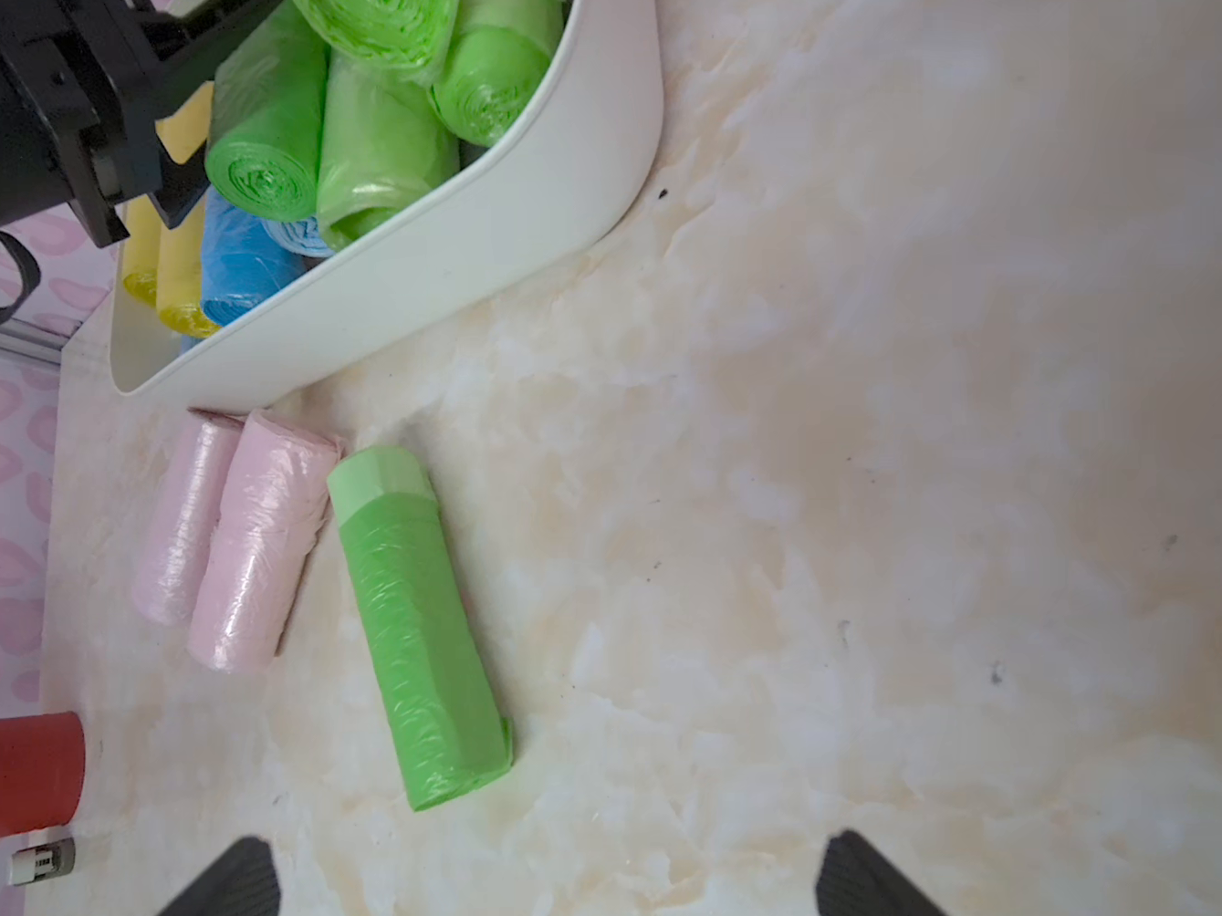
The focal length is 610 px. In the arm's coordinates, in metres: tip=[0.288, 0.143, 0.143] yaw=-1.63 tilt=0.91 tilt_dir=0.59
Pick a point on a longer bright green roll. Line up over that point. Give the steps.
Longer bright green roll: pixel (509, 12)
Spot straight below the gripper: (791, 770)
Gap right in the picture ≈ -0.048 m
Gap up in the picture ≈ 0.231 m
Picture right, in the arm's axes = (cos(yaw), sin(yaw)) = (cos(-1.63), sin(-1.63)) = (-0.059, -0.998)
Picture up, in the arm's axes = (-sin(yaw), cos(yaw)) = (0.998, -0.059)
Move = gap right * picture right + gap up * picture up = -0.048 * (-0.059, -0.998) + 0.231 * (0.998, -0.059) = (0.233, 0.034) m
Goal = tip + move = (0.288, 0.143) + (0.233, 0.034) = (0.521, 0.177) m
Distance to move = sqrt(0.233^2 + 0.034^2) = 0.235 m
Lined up to begin with (within 0.02 m)? 0.235 >= 0.02, so no
